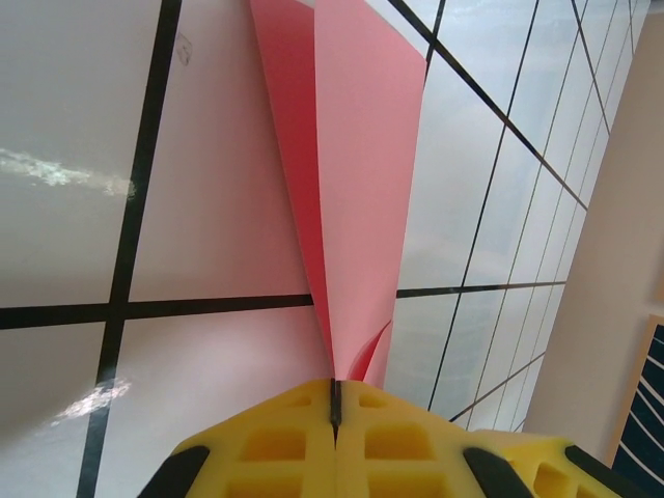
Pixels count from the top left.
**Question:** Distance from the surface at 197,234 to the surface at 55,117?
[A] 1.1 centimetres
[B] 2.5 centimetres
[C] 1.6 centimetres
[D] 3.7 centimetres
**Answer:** D

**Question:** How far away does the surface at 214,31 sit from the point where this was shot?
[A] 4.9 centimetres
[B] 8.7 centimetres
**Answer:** B

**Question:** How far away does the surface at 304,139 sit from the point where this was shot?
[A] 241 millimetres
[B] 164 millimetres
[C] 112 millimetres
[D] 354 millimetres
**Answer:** C

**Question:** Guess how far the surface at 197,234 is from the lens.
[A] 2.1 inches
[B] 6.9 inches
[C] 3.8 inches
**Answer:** C

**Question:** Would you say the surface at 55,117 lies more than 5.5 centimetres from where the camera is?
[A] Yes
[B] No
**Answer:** A

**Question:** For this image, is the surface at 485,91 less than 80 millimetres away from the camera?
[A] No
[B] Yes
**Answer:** A

